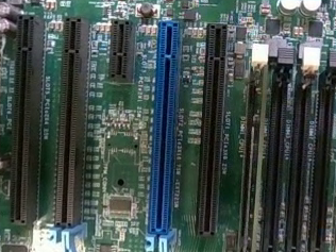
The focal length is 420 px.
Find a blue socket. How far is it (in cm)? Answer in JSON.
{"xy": [164, 126], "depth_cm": 17.9}
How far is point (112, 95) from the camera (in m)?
0.185
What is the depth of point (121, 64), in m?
0.176
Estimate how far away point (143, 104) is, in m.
0.185
